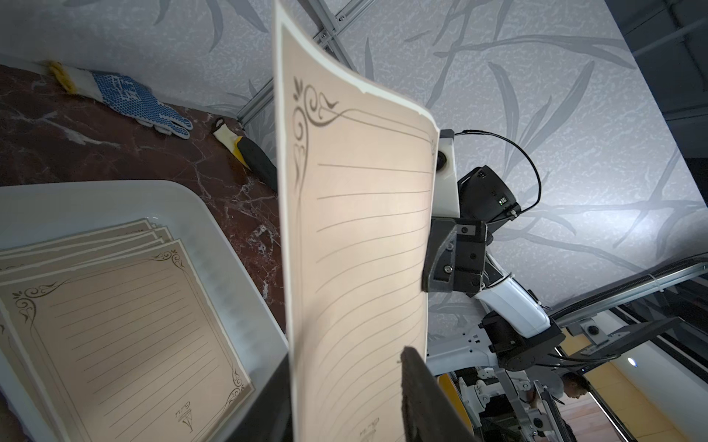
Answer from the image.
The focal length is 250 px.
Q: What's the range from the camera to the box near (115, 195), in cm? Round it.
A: Looks like 30 cm.
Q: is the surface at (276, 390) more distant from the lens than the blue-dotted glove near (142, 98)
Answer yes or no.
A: No.
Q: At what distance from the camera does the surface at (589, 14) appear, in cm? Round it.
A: Estimated at 61 cm.
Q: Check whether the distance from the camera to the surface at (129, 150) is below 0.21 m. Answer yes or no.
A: No.
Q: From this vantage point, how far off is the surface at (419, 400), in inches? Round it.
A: Its depth is about 3 in.
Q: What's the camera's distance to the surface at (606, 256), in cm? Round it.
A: About 70 cm.
